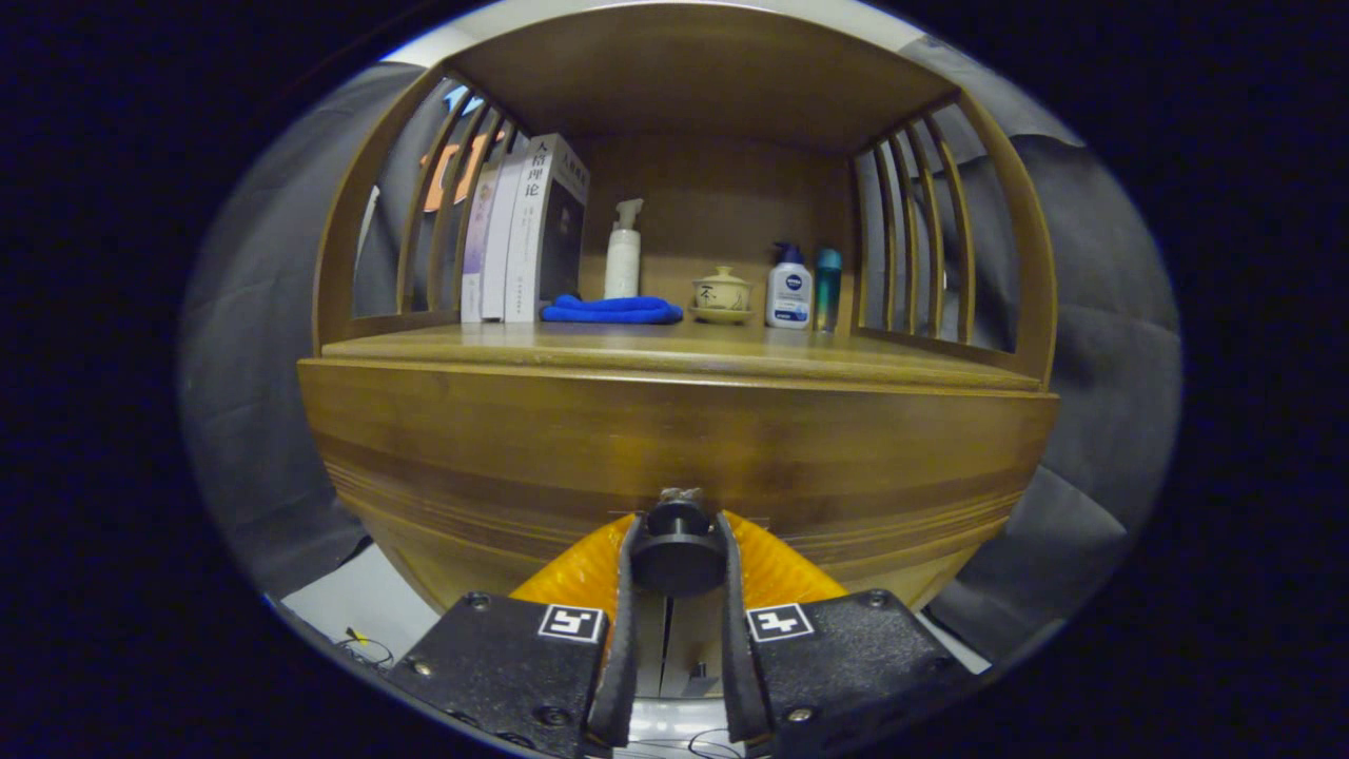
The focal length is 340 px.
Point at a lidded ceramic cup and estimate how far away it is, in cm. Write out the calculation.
Pixel: (723, 294)
Edges: (693, 295), (750, 295)
Apparent span = 750 - 693 = 57 px
Physical span ≈ 7.0 cm
Distance = focal length · physical span / apparent span = 340 · 7.0 / 57 = 41.8 cm
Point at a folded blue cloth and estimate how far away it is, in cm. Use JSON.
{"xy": [611, 309], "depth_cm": 33.1}
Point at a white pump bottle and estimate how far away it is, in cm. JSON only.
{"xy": [623, 253], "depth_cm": 40.5}
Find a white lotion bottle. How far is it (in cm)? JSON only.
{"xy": [788, 290], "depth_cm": 42.9}
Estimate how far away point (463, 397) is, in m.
0.137
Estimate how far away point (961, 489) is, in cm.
15.2
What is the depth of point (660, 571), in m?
0.105
